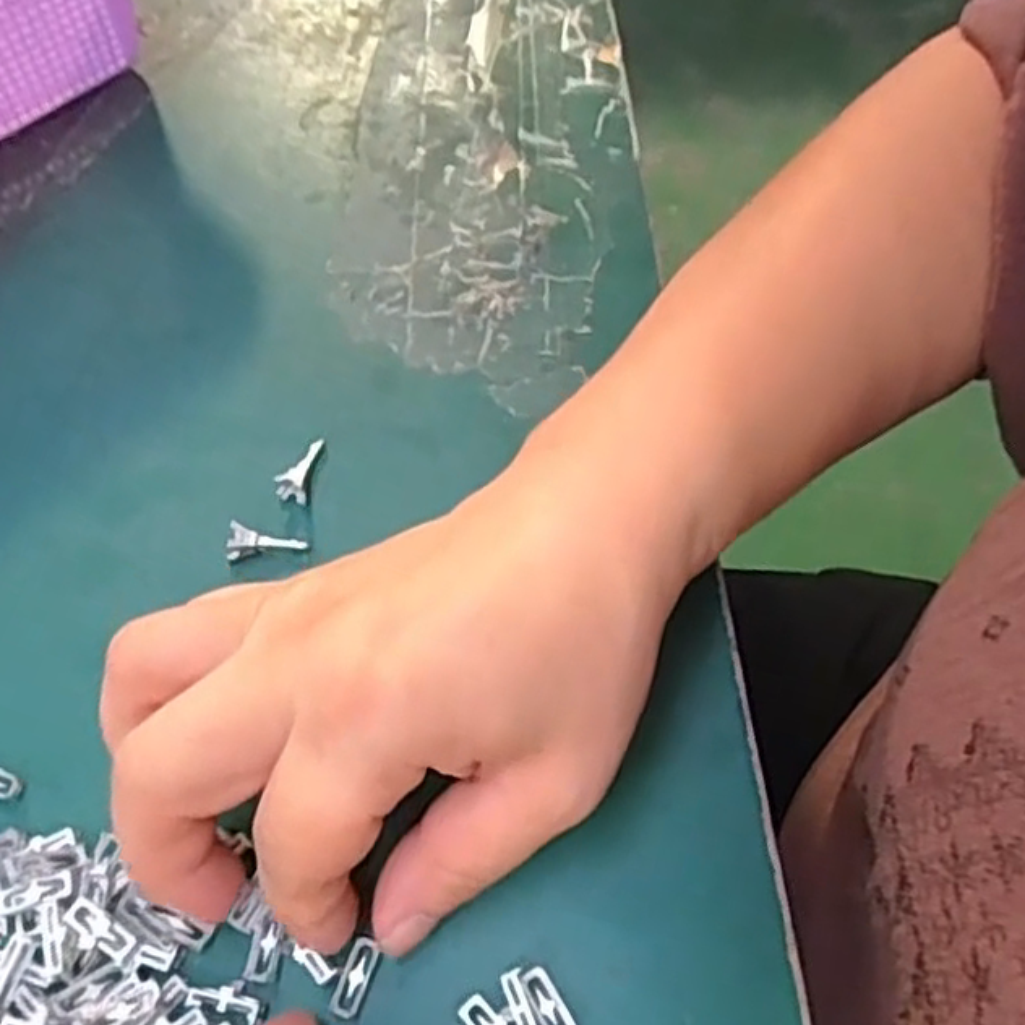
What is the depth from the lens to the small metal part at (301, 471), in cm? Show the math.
Opposite edges: (322, 437), (301, 506)
Real size across the line of sight: about 2.0 cm
Size in pixels = sqrt((322 - 301)^2 + (506 - 437)^2) = 72 px
Focal length: about 1020 px
Distance = focal length * real size / size in pixels = 1020 * 2.0 / 72 = 28.3 cm
